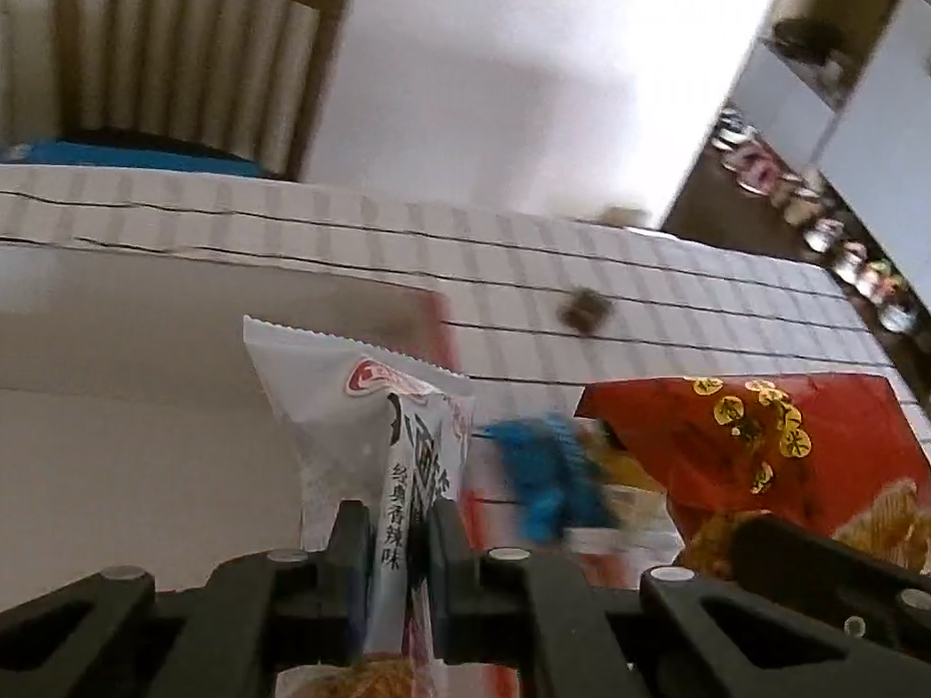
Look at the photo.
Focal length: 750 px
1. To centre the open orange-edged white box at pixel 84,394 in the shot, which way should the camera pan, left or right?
left
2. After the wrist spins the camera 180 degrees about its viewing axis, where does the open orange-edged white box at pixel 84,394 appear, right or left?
right
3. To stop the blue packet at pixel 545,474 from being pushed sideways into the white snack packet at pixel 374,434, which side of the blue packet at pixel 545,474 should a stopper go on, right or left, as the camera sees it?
left
